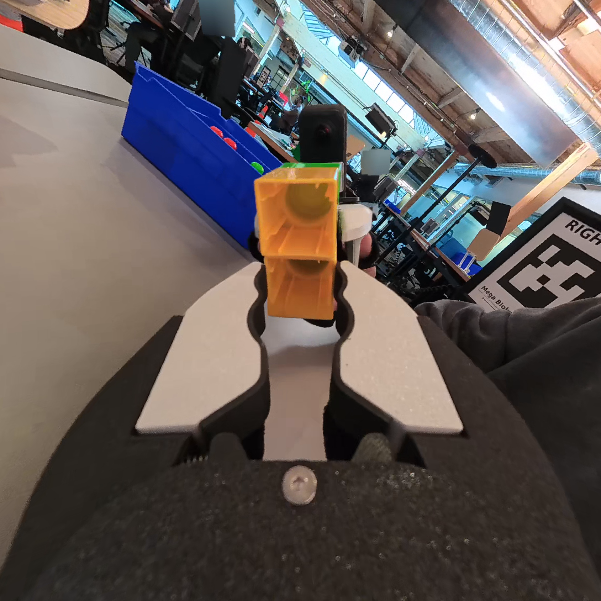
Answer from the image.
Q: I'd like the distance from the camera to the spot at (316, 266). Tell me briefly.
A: The camera depth at the spot at (316, 266) is 130 mm.
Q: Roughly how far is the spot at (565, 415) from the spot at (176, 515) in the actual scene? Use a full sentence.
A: Going straight from the spot at (565, 415) to the spot at (176, 515) covers 390 mm.
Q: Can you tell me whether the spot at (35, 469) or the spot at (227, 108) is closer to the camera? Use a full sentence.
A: Looking at the spot at (35, 469) and the spot at (227, 108), the camera sits closer to the spot at (35, 469).
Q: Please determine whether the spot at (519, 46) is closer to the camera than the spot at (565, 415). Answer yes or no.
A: No
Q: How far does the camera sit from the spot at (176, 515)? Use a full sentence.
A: From the viewpoint of this photo, the spot at (176, 515) is 48 mm away.
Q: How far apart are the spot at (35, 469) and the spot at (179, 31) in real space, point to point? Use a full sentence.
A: From the spot at (35, 469) to the spot at (179, 31) it is 3779 mm.
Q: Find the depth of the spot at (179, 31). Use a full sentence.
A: The estimated depth of the spot at (179, 31) from the camera is 2621 mm.
